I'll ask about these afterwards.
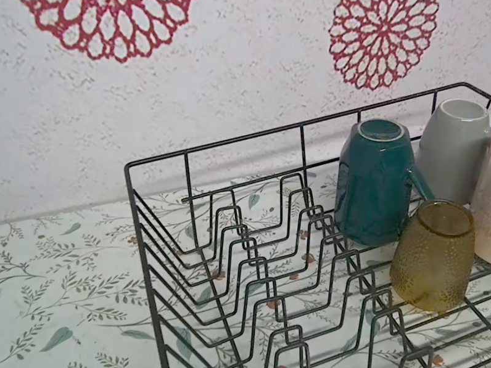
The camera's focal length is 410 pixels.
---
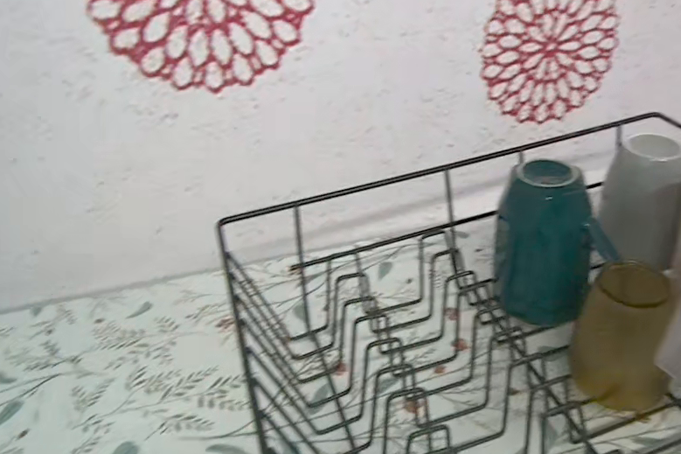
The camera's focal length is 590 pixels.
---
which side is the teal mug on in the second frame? Right
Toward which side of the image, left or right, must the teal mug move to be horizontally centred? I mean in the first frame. Left
